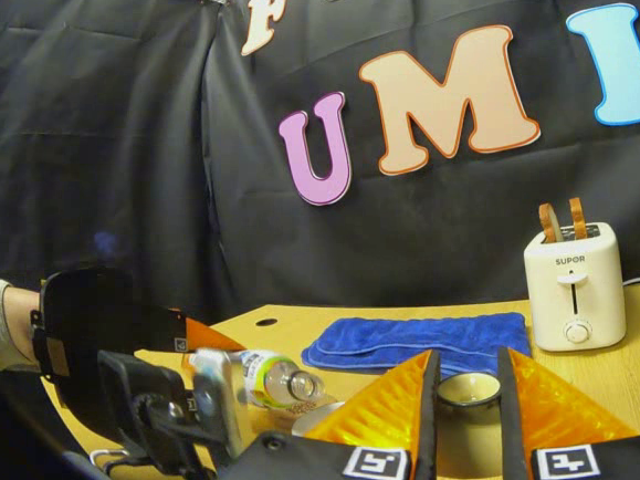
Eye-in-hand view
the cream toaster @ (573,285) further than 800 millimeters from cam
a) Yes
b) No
b) No
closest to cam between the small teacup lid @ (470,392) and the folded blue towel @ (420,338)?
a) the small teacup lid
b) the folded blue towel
a) the small teacup lid
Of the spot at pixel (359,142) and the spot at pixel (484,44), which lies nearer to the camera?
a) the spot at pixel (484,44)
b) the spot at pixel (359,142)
a) the spot at pixel (484,44)
